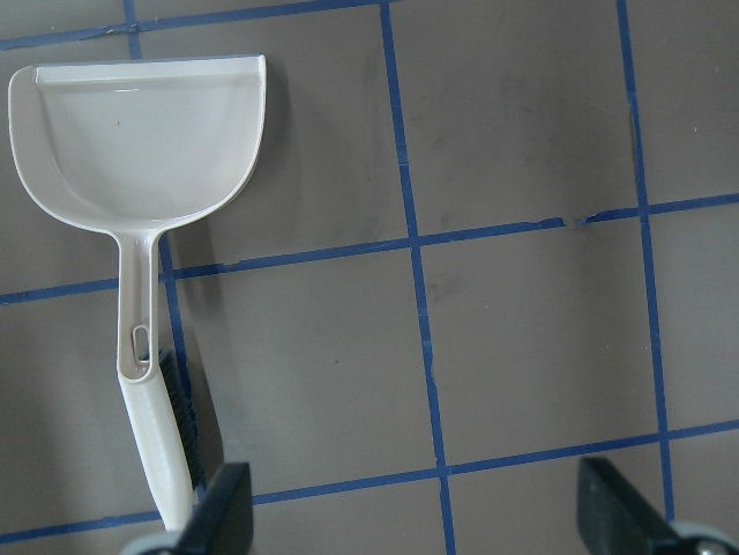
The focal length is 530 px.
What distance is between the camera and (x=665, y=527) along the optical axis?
111 millimetres

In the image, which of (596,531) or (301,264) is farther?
(301,264)

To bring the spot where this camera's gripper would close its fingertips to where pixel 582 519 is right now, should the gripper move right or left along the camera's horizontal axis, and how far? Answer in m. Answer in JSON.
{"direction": "right", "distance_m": 0.044}

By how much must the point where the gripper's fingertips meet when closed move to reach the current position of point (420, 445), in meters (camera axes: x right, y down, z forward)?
(0.035, 0.116, 0.389)

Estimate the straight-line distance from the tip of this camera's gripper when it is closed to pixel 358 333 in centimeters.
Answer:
37.9

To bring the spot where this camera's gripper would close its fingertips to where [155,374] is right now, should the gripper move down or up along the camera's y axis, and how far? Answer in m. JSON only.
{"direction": "down", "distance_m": 0.028}

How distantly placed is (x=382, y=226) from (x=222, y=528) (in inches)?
16.90

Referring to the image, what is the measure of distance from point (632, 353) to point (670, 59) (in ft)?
0.983

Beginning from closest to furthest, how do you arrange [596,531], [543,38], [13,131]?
[596,531], [13,131], [543,38]

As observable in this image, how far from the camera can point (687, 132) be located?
0.540m

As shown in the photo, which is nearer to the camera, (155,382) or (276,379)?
(155,382)

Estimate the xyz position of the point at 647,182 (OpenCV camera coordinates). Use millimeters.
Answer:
(275, -93, 541)

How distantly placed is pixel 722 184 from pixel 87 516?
0.730 metres

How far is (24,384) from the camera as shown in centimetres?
52.5

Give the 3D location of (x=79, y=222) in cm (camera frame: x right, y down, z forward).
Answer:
(-26.0, -4.5, 46.6)

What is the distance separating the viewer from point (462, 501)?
0.555m

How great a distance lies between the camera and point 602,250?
54.4 cm

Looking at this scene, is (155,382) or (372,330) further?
(372,330)

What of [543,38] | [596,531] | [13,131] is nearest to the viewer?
[596,531]

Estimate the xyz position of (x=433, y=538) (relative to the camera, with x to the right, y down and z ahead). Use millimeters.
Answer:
(60, 275, 556)

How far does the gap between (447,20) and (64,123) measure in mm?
379

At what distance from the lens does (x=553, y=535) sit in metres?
0.562

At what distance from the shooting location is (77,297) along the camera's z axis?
521mm

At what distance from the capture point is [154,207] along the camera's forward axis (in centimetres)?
51.7

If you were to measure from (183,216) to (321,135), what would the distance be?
15.6 cm

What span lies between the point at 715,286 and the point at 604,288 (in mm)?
119

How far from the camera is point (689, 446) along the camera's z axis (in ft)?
1.851
